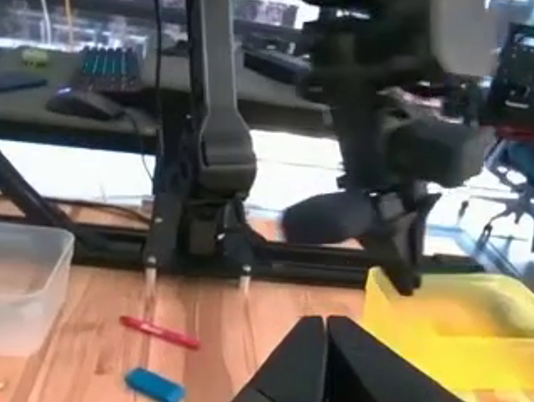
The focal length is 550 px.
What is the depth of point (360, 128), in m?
0.41
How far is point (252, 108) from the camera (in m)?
0.94
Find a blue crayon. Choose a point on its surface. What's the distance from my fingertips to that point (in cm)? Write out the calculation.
Where the fingertips would meet: pixel (331, 337), depth ~ 10.9 cm
Blue crayon: pixel (146, 380), depth ~ 45.6 cm
Forward = object depth - fingertip depth = 45.6 - 10.9 = 34.7 cm
Right of the fingertips ~ -12.1 cm
Down from the fingertips ~ 9.6 cm
Total distance = sqrt(forward**2 + right**2 + down**2) = sqrt(34.7**2 + (-12.1)**2 + 9.6**2) = 38.0 cm
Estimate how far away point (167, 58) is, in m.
1.07
